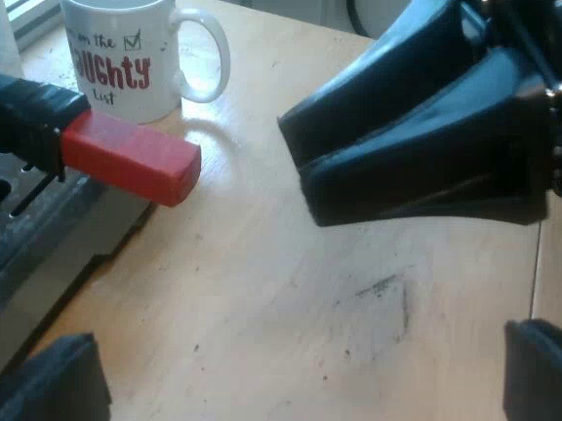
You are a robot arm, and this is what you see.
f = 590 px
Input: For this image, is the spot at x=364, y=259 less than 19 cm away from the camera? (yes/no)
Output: no
